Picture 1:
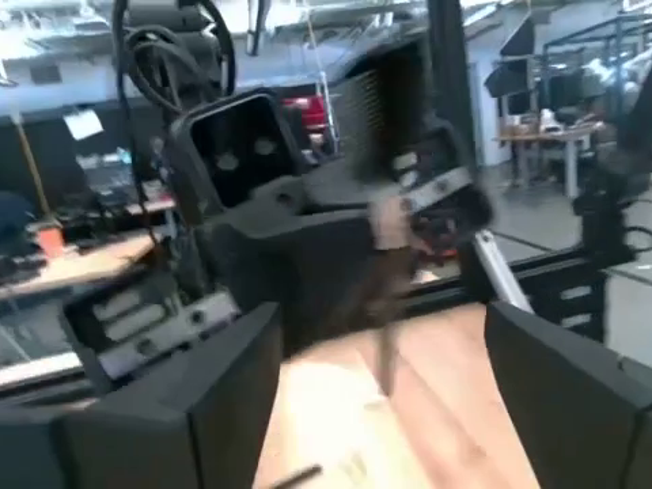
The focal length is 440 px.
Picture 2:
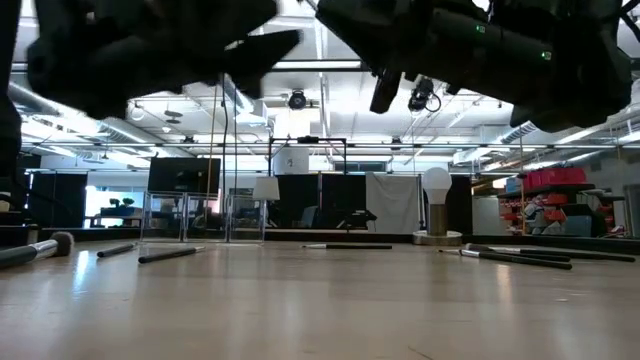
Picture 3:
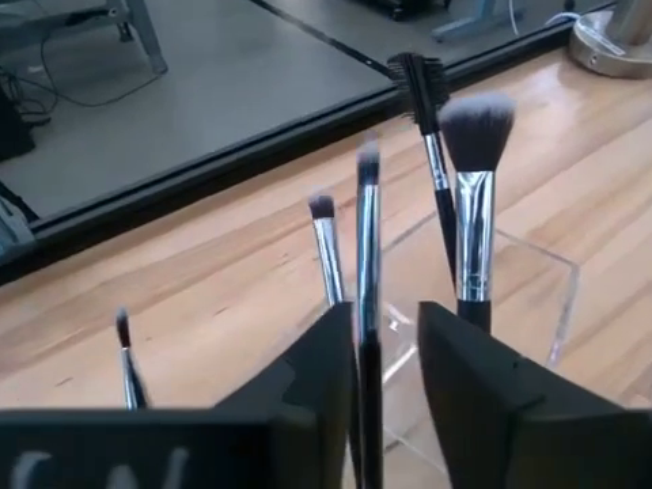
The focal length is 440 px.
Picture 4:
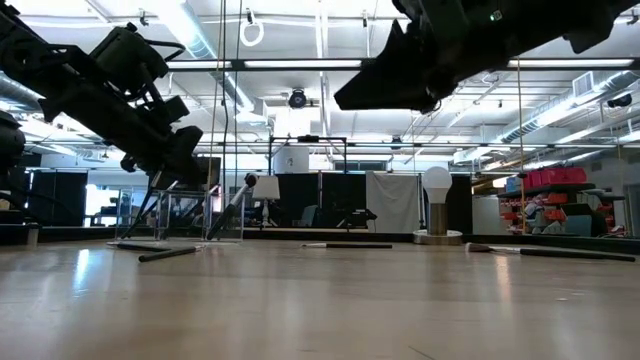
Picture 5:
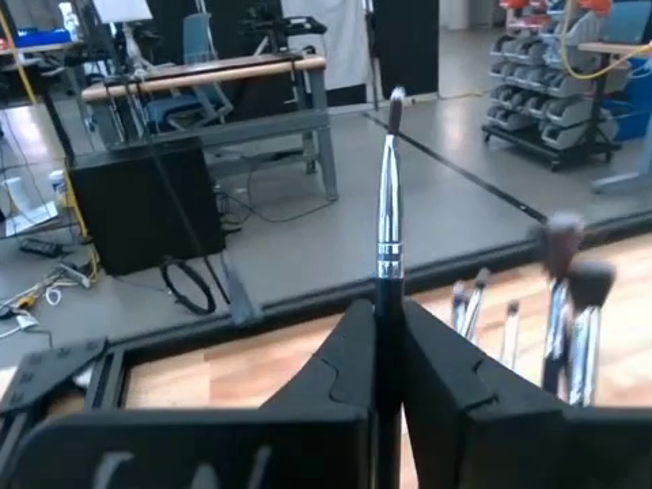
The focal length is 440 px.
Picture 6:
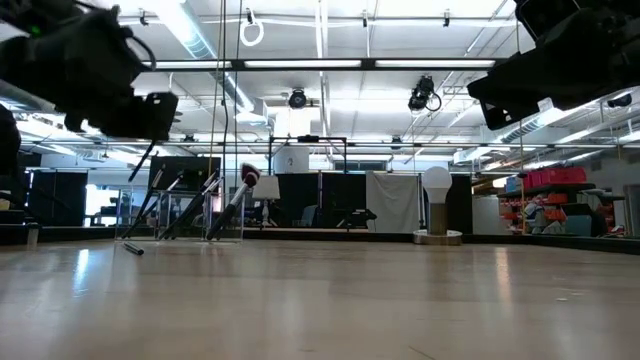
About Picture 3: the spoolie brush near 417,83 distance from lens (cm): 16
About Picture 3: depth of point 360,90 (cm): 217
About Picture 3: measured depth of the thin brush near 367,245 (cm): 13
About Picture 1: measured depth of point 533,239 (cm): 339
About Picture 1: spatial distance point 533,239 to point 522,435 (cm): 367
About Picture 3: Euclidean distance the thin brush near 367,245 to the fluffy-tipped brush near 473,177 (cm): 5
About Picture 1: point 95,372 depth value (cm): 17
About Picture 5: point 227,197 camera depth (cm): 284
